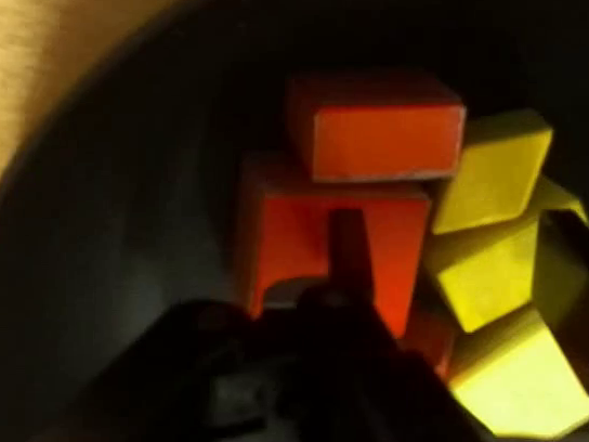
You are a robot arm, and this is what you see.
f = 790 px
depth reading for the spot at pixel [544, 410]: 19.1 cm
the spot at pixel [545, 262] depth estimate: 16.5 cm
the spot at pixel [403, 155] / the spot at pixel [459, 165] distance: 1.6 cm
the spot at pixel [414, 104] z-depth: 15.4 cm
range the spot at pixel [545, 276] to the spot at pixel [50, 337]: 10.3 cm
